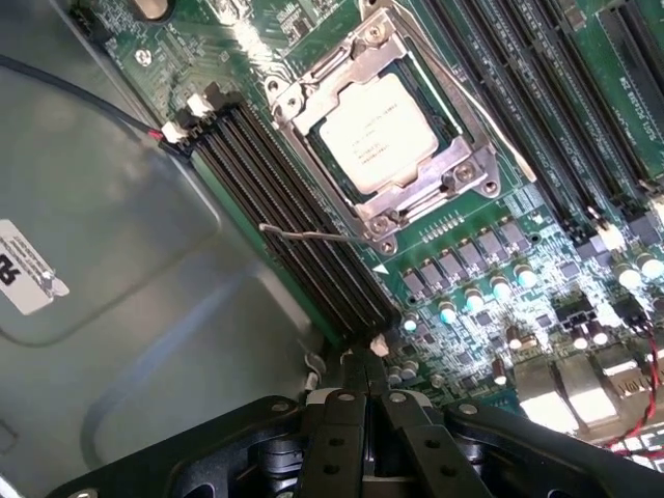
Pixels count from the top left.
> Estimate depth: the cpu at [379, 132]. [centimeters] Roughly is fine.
18 centimeters
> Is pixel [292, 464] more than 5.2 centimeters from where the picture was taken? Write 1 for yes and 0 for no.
1
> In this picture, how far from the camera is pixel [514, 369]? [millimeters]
215 millimeters
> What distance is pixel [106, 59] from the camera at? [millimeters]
207 millimeters
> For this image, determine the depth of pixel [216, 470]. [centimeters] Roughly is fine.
9 centimeters
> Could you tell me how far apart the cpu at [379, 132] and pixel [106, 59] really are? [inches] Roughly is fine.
6 inches
